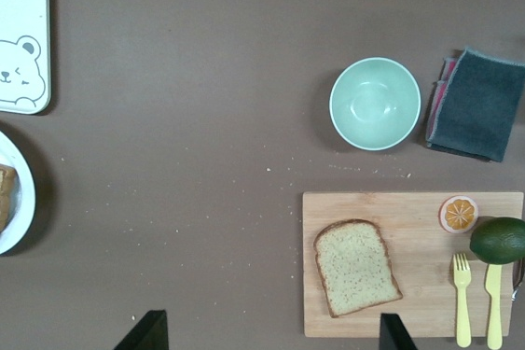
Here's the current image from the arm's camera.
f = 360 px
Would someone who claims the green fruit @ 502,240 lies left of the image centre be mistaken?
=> yes
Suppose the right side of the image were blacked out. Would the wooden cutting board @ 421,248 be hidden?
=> yes
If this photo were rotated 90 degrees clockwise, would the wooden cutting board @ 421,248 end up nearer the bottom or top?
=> bottom
